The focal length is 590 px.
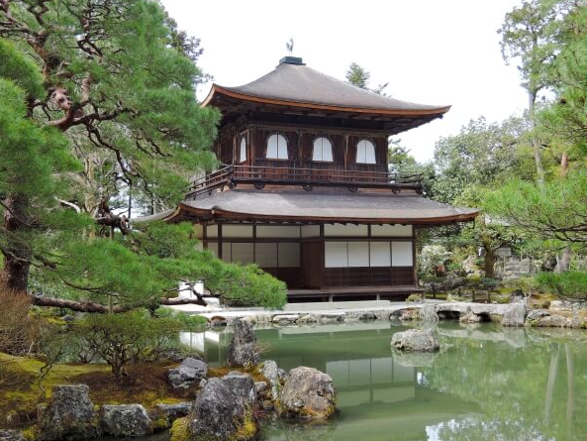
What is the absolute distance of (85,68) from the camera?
21.7ft

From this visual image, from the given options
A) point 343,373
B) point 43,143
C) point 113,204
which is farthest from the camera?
point 113,204

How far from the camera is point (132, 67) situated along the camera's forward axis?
6.70 meters

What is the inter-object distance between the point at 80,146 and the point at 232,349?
11790 millimetres

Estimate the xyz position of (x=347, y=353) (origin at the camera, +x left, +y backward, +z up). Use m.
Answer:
(-1.05, -11.39, -2.56)

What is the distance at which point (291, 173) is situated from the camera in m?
19.0

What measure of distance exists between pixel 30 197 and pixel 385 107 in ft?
49.2

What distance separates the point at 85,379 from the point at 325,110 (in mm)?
13350

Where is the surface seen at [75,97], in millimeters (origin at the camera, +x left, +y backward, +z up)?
(2604, -7106, 1467)

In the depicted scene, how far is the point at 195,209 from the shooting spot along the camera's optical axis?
48.4 feet

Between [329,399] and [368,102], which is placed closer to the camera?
[329,399]

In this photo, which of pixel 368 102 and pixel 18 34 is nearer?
pixel 18 34

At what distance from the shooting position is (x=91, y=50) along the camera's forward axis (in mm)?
7100

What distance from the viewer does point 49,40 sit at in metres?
6.92

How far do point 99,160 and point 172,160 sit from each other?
1308cm

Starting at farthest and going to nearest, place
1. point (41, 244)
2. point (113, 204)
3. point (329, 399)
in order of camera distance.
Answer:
point (113, 204)
point (329, 399)
point (41, 244)

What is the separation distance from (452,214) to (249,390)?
12.6 m

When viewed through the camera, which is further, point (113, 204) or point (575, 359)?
point (113, 204)

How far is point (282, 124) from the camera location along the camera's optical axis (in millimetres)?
19036

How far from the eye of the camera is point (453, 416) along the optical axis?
7049mm

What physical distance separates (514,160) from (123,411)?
2249 cm

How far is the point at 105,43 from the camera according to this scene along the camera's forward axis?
284 inches

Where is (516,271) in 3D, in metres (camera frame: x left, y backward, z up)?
(-10.04, -26.65, -2.28)
